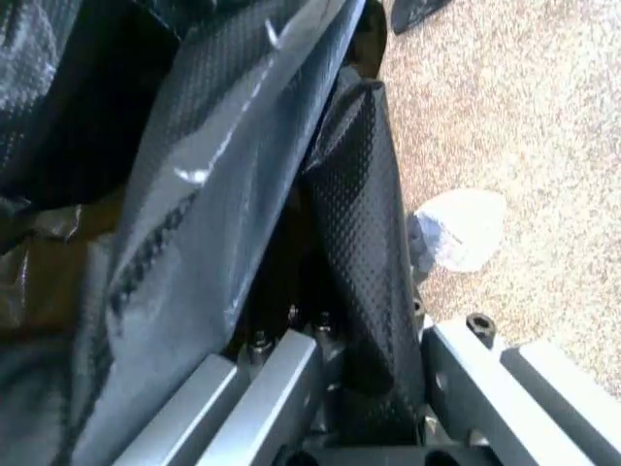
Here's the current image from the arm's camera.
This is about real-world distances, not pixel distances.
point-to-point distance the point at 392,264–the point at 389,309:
9 mm
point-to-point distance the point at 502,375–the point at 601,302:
282 mm
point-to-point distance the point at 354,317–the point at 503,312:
277 mm
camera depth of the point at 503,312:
298 mm
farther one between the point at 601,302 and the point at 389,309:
the point at 601,302
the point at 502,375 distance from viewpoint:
70 mm
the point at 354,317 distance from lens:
86 mm
